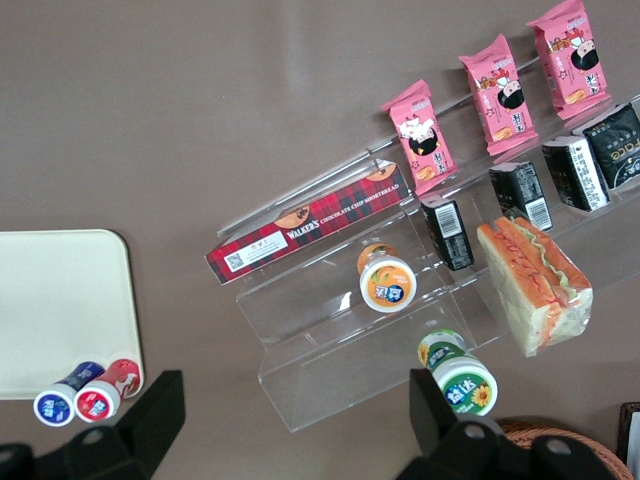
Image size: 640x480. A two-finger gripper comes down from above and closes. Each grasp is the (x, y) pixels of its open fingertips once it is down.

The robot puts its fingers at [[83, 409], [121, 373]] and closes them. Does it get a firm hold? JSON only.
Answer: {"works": false, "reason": "finger_hits_object"}

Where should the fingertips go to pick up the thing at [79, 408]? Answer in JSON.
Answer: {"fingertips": [[69, 370], [76, 420]]}

